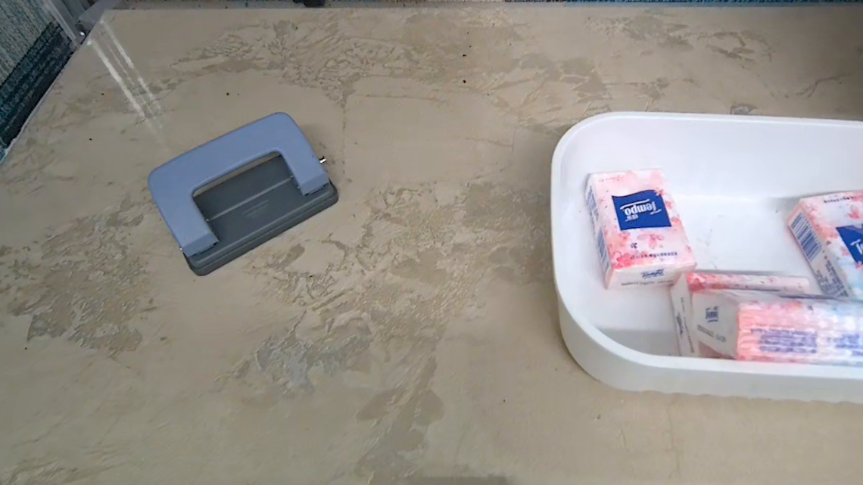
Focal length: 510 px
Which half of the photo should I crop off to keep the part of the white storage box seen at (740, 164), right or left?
Left.
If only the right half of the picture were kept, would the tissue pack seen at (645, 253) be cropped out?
No.
